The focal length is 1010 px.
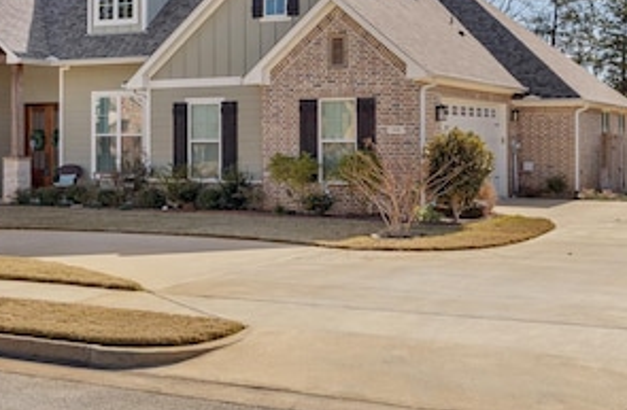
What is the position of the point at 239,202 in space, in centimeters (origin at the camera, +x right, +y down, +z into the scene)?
(-162, -6, 2193)

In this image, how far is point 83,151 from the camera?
24.9m

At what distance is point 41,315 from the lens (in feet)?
32.5

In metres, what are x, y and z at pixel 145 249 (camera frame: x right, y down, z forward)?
(-2.71, 0.71, 16.28)

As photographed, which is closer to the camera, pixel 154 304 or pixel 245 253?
pixel 154 304

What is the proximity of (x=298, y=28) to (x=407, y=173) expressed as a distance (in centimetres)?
386

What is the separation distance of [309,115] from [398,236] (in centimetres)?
473

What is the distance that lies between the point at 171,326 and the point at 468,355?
106 inches

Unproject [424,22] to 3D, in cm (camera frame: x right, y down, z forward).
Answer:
(275, -456, 2489)

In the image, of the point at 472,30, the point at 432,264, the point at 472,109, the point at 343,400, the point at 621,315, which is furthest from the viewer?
the point at 472,30

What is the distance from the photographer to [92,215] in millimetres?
21037

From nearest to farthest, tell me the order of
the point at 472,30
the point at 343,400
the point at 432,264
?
1. the point at 343,400
2. the point at 432,264
3. the point at 472,30

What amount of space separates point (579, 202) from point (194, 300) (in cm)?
1646

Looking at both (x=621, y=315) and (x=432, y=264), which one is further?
(x=432, y=264)

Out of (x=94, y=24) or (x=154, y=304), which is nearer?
(x=154, y=304)

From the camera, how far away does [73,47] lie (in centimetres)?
2525

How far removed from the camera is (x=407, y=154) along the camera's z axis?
20157mm

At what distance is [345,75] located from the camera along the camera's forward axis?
20664 mm

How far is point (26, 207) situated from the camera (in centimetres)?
2306

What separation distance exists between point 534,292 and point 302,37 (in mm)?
10552

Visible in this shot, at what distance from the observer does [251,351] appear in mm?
8874

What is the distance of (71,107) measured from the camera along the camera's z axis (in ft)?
82.4

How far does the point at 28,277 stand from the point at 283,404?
6.27 meters
